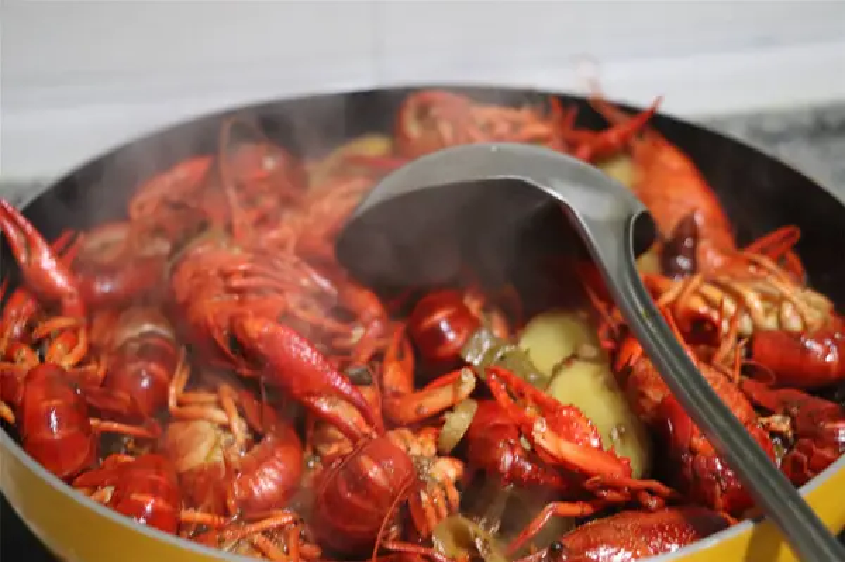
Input: What's the span of the crawfish claw near 303,372 along its longest direction? Answer in millimetres. Reply in plain English.
Output: Physically, the crawfish claw near 303,372 is about 51 millimeters in length.
Input: Let me know the length of the onion piece near 457,426. Answer in millimetres. Reply in plain English.
Output: At full length, the onion piece near 457,426 measures close to 17 millimeters.
Input: how wide is the crawfish claw near 303,372, more than 30 millimeters? Write 1 for yes and 0 for no.
Output: 0
Input: Please work out how wide the onion piece near 457,426 is. Answer in millimetres. Reply in plain English.
Output: A grasp on the onion piece near 457,426 requires a jaw opening of about 6 millimeters.
